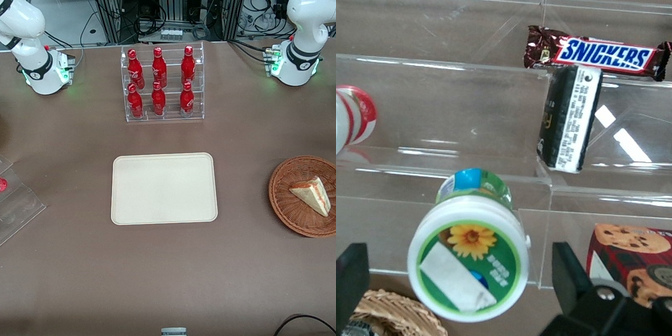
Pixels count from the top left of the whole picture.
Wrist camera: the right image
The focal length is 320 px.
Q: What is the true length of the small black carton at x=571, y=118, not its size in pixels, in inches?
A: Maybe 2.9 inches.
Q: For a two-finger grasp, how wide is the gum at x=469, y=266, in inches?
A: Close to 2.1 inches.
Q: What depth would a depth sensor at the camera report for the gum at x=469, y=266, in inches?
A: About 5.4 inches.
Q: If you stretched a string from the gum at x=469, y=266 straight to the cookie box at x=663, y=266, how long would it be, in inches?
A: 4.3 inches
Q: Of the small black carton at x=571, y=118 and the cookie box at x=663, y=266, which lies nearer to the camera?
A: I'd say the cookie box.
